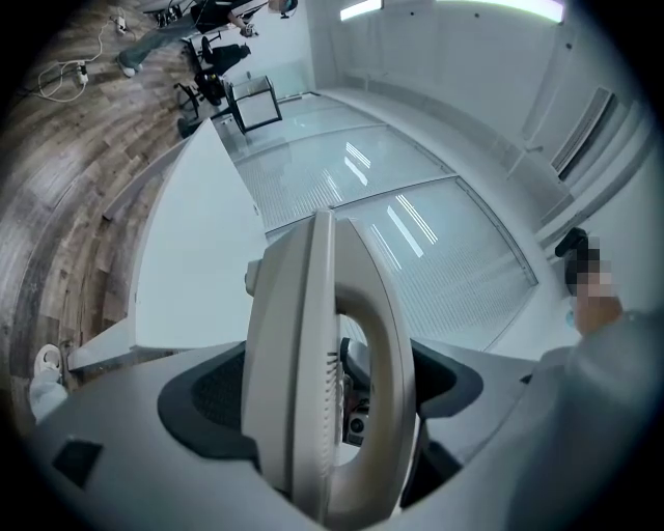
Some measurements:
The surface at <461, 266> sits 74.5cm from the camera.
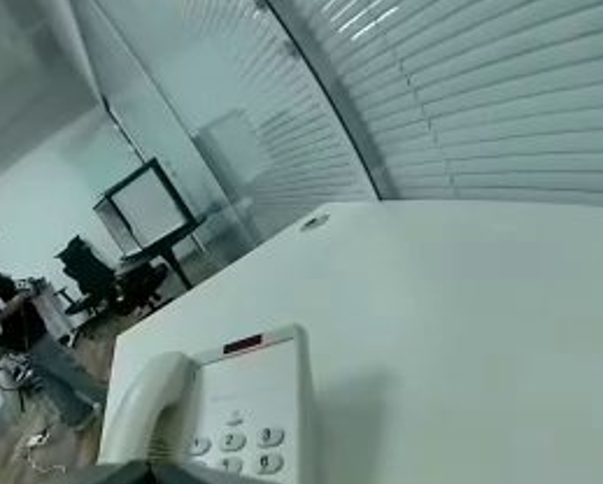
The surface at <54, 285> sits 362.9cm from the camera.
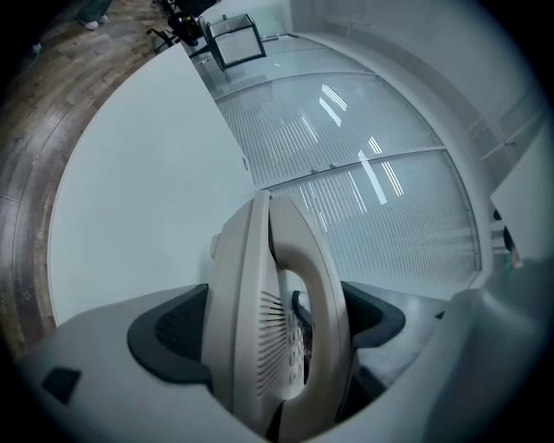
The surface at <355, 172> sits 62.4cm from the camera.
